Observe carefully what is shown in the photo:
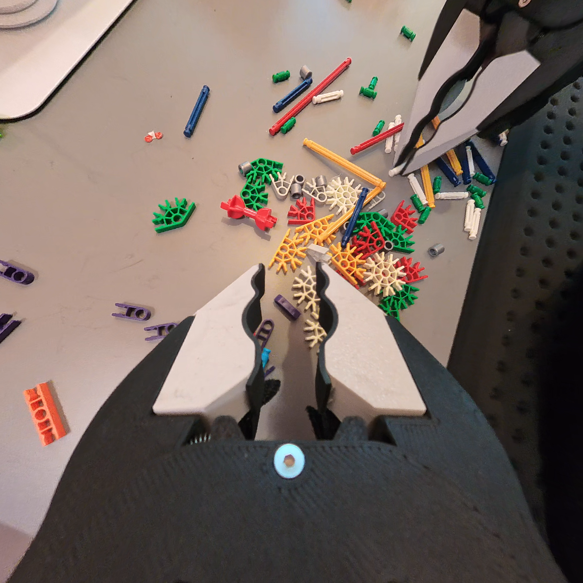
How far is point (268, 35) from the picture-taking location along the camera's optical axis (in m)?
0.26

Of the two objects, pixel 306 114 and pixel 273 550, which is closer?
pixel 273 550

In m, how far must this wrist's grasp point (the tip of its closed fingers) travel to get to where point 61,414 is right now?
0.18

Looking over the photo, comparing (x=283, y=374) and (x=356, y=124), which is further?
(x=356, y=124)

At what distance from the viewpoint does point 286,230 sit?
0.696ft

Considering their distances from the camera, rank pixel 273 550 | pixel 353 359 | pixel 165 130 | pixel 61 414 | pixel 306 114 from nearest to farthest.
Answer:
pixel 273 550, pixel 353 359, pixel 61 414, pixel 165 130, pixel 306 114

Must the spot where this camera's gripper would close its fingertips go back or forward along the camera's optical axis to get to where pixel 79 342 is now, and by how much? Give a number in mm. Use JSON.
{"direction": "forward", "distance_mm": 20}

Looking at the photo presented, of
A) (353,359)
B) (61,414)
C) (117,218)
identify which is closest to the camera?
(353,359)

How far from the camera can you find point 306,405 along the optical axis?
185mm

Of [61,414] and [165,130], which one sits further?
[165,130]

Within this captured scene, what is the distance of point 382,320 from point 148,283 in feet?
0.57

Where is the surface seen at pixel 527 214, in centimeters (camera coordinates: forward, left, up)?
(22.8, -22.1, 7.2)

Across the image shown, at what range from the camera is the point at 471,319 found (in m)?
0.21

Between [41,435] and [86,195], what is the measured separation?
0.561 feet

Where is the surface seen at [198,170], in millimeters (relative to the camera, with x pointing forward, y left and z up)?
(212, 81, 105)

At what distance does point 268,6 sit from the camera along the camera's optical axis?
0.26 metres

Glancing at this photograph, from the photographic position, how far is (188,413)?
62mm

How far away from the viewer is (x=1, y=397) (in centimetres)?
15.8

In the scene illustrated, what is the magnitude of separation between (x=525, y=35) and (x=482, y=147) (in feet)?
0.43

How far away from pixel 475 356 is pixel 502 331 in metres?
0.03

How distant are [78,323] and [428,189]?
31.4 centimetres

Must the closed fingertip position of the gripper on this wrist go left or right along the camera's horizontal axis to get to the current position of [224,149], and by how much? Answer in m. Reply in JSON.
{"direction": "left", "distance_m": 0.060}

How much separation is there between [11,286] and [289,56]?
1.050 feet

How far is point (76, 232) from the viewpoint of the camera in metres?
0.19

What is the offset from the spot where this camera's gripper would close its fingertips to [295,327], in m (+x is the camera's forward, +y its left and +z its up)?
(0.044, -0.003, -0.045)

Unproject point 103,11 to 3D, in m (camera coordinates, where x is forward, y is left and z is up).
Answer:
(0.227, 0.174, 0.259)

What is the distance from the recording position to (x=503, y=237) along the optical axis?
0.735ft
